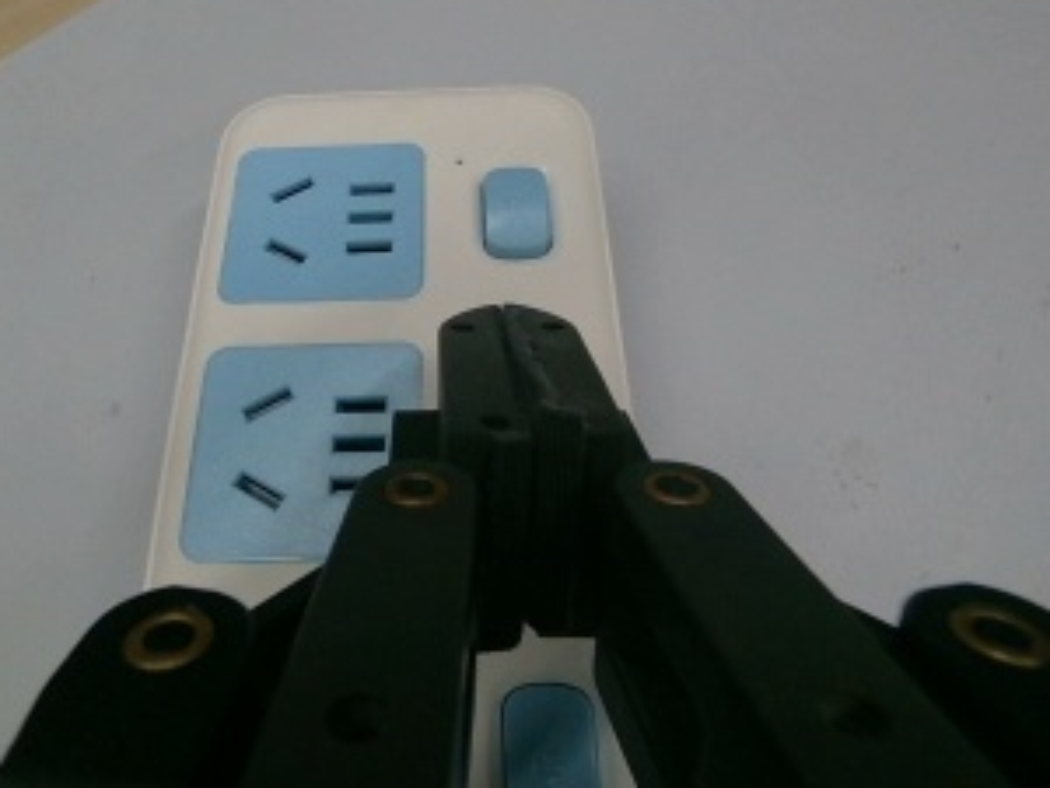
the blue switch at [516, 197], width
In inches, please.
That'd be about 0.4 inches.

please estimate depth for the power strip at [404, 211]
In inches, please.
Maybe 5.2 inches.

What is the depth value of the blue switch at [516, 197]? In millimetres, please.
Roughly 131 millimetres.

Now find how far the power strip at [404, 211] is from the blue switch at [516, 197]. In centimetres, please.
1.9 centimetres

